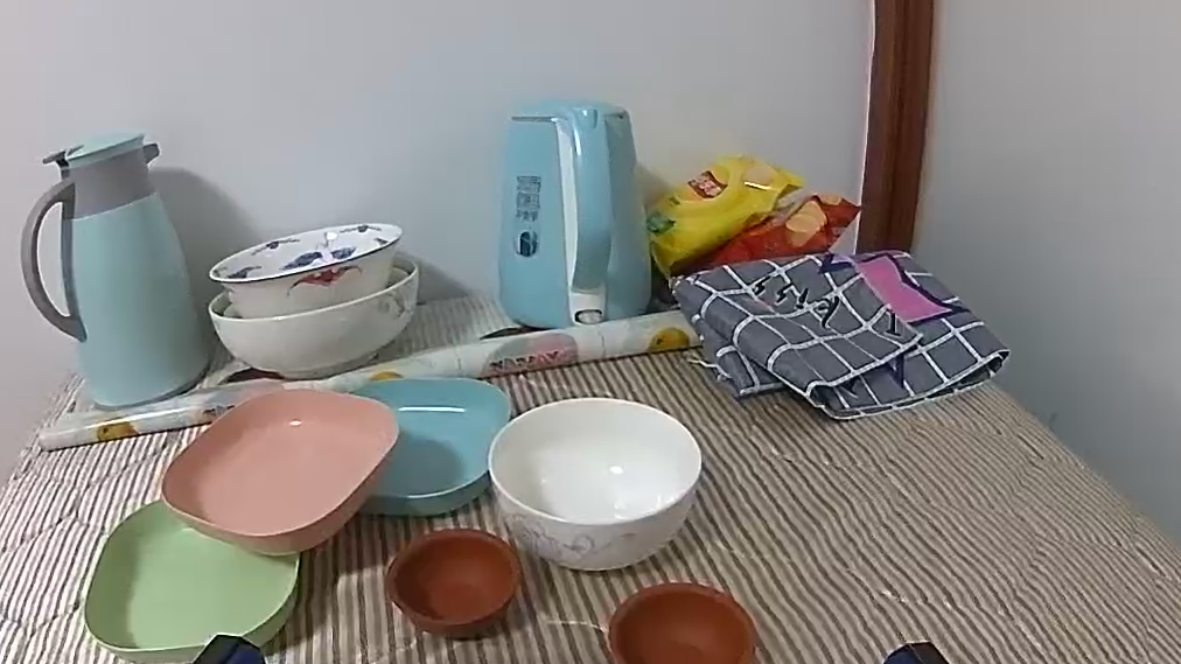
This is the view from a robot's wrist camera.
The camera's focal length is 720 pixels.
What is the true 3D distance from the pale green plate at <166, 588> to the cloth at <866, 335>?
Roughly 22.9 in.
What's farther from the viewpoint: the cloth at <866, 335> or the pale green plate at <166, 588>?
The cloth is the farther one.
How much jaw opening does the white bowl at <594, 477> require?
About 4.6 in, judging by the image.
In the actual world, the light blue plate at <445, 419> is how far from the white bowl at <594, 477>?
Estimated: 5.6 in.
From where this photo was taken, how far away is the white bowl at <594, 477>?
Looks like 18.0 in.
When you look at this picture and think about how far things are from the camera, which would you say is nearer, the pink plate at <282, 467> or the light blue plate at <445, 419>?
Closer: the pink plate
